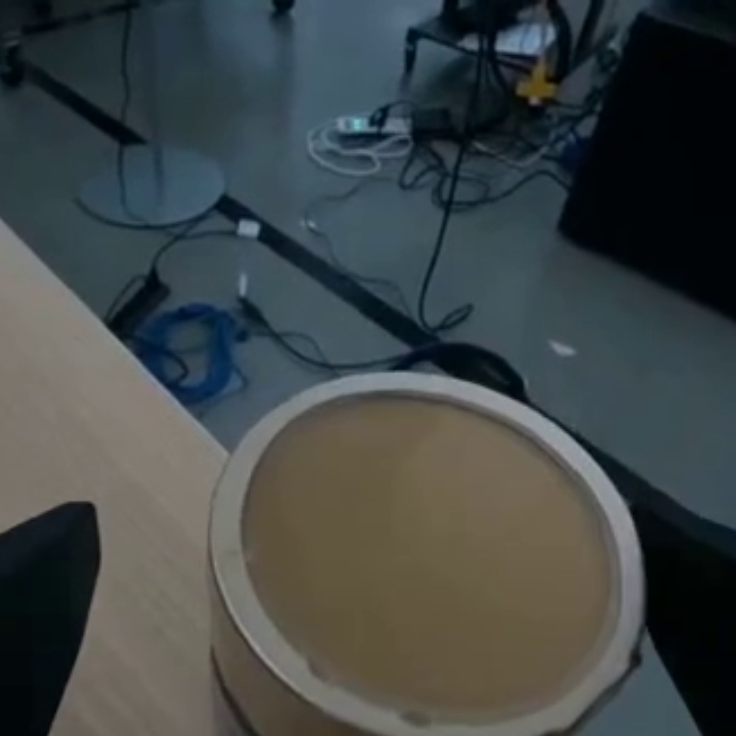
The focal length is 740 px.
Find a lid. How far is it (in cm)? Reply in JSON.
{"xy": [430, 572], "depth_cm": 9.7}
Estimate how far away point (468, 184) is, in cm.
208.1
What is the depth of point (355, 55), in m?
2.615
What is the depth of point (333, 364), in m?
1.565
